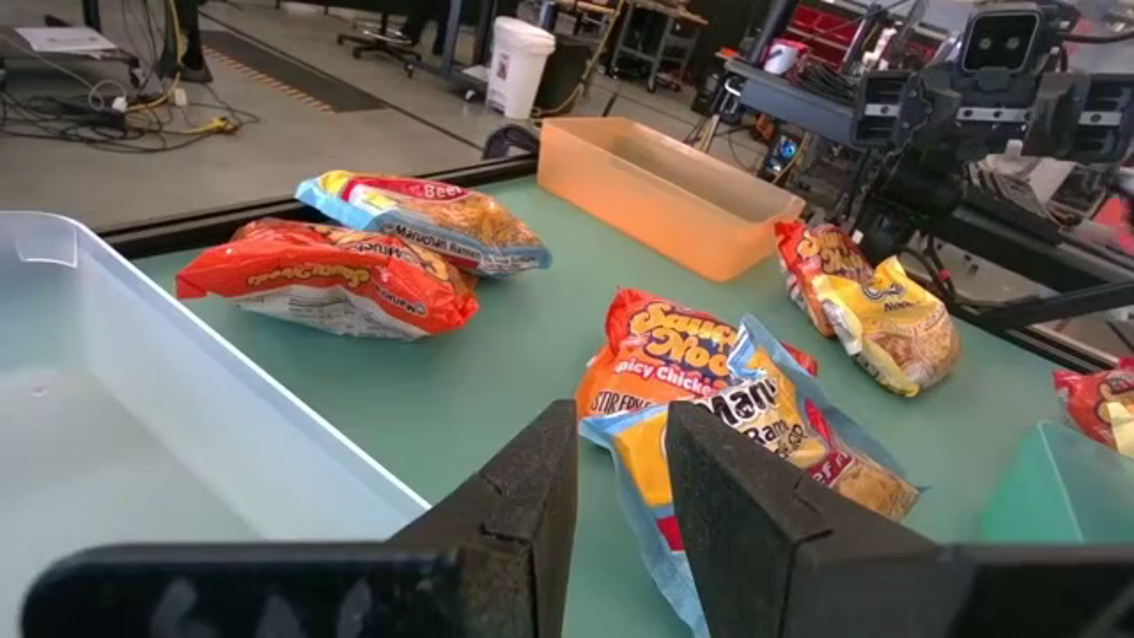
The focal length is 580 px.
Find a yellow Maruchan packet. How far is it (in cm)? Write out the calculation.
Pixel: (892, 321)
Opposite edges: (846, 278), (944, 376)
Apparent span = √((944 − 846)² + (376 − 278)²) = 139 px
True span ≈ 10.8 cm
Distance from the camera = focal length × true span ÷ apparent span = 580 × 10.8 ÷ 139 = 45.1 cm
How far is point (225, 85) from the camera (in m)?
3.164
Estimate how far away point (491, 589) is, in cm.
4.3
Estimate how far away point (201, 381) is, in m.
0.204
